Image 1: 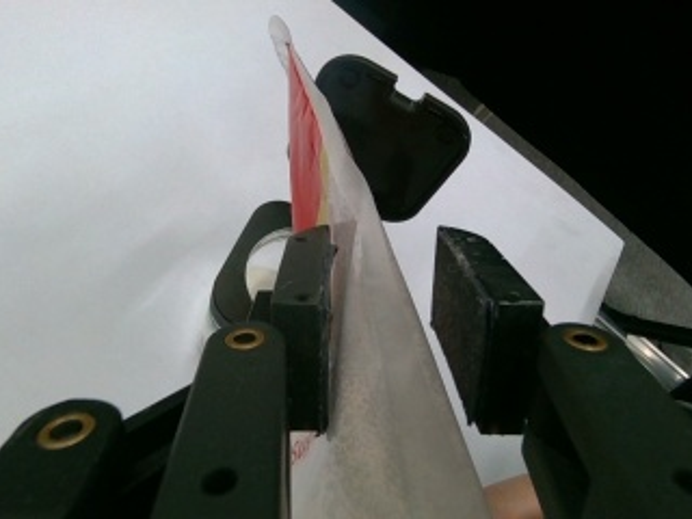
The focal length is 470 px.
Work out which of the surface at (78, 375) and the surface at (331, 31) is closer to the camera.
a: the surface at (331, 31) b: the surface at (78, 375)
b
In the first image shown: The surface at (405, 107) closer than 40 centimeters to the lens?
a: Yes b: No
a
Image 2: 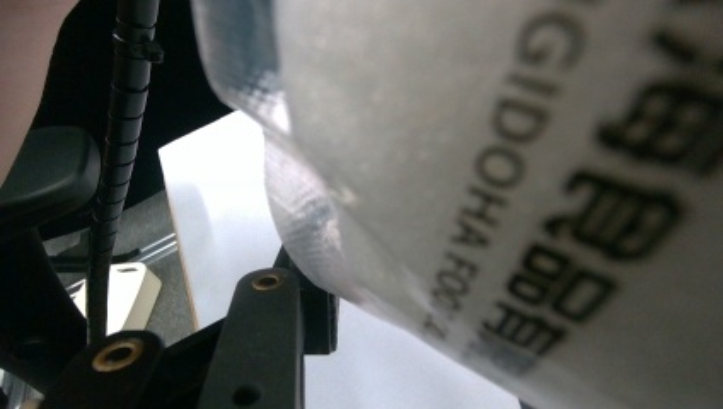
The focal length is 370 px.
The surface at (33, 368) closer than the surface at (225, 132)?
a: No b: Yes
b
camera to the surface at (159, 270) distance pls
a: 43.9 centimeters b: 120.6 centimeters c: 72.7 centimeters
b
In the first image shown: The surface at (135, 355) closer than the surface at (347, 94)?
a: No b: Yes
a
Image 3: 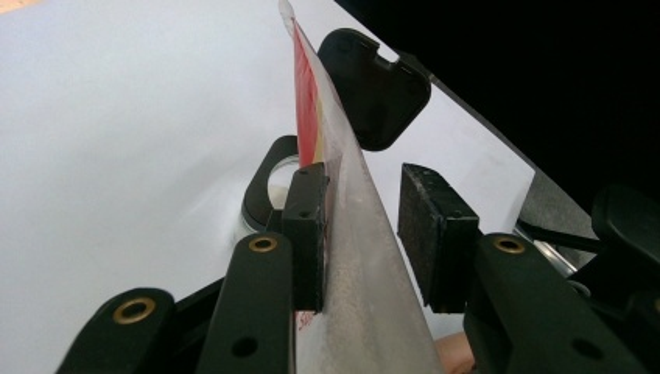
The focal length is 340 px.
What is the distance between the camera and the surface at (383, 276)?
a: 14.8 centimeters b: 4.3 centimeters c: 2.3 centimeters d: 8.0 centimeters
d
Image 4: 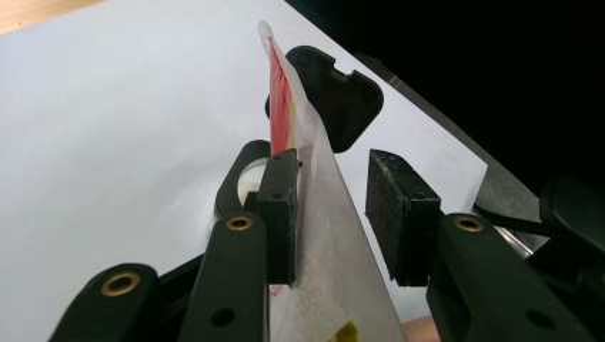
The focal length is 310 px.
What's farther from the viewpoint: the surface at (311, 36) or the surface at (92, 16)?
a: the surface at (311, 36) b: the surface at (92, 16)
a
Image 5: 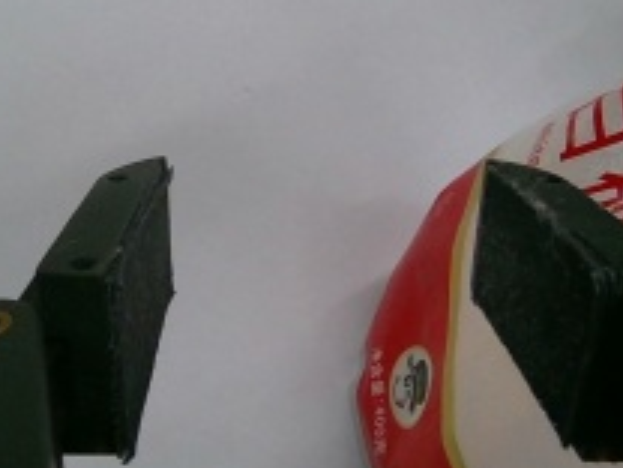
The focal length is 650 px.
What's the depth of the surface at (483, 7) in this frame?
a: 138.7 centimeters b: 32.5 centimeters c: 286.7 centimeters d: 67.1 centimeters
b
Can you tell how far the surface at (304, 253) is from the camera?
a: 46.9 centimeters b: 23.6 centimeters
b
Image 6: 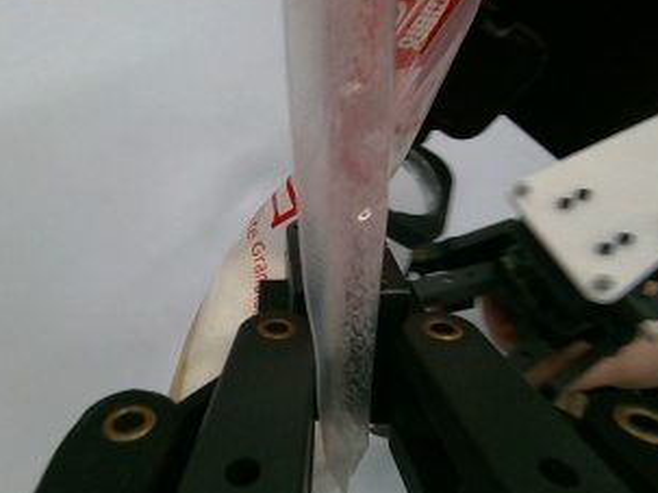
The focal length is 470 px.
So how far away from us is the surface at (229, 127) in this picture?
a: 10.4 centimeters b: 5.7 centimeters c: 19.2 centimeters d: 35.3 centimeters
d
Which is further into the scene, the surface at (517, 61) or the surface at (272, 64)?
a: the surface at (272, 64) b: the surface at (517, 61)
a
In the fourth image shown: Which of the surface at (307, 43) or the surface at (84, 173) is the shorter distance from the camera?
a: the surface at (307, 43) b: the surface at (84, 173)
b
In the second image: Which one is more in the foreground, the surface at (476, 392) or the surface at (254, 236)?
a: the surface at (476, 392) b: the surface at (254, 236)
a
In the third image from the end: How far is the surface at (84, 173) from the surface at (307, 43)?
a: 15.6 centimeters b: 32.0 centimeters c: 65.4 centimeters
b
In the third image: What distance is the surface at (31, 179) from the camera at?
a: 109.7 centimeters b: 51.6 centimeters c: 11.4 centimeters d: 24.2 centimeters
d
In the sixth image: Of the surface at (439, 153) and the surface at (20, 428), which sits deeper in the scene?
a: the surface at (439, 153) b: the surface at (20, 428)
a
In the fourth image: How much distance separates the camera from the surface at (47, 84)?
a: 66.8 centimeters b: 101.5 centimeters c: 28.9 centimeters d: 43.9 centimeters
c
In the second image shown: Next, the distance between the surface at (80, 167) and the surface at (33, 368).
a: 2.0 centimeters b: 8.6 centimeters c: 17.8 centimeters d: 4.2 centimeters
c
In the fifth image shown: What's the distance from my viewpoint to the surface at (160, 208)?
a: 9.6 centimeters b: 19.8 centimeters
a
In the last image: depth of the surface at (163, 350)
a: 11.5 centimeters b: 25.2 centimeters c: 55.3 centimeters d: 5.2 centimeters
b
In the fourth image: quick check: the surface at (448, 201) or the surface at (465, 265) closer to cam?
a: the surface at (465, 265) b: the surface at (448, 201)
a
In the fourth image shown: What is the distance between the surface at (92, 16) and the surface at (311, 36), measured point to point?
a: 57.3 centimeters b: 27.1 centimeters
b
